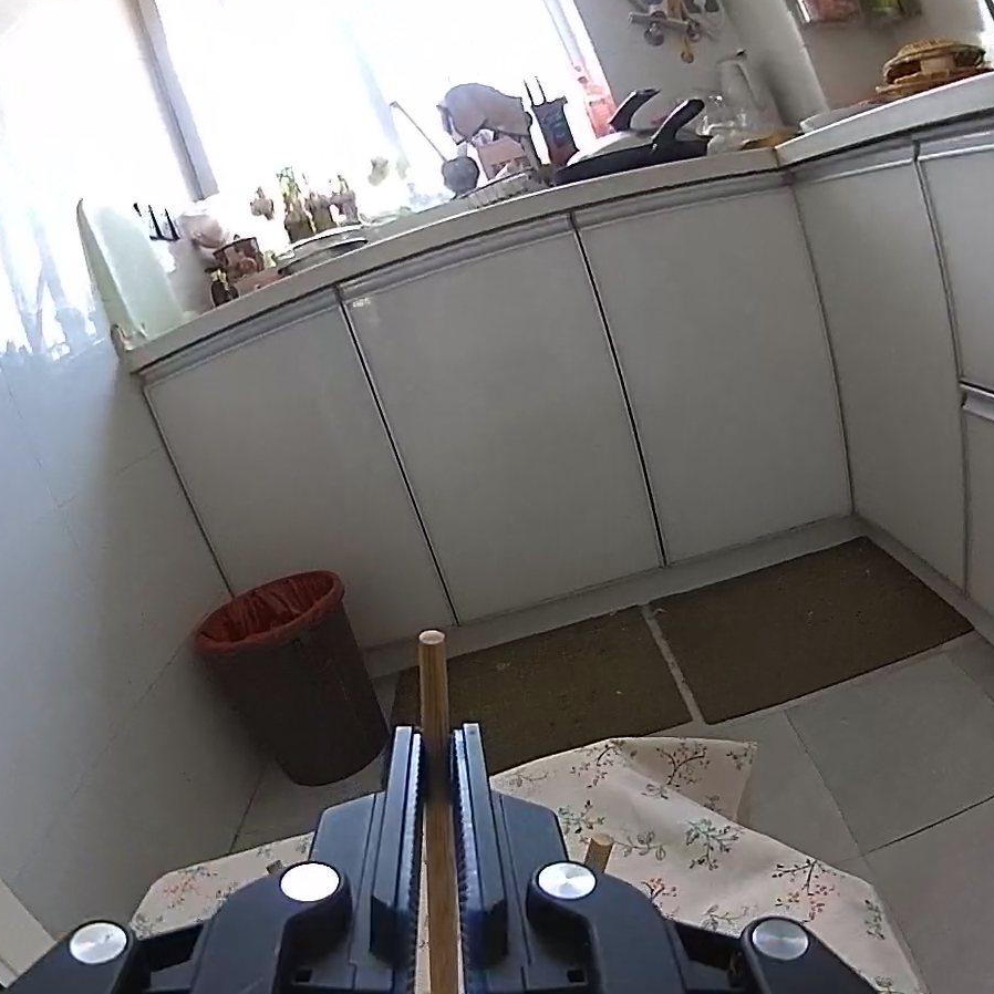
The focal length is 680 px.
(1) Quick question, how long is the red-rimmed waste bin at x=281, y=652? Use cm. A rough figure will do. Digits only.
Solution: 36
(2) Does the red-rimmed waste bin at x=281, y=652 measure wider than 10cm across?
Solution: yes
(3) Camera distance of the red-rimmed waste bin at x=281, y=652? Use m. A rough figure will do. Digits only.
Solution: 0.98
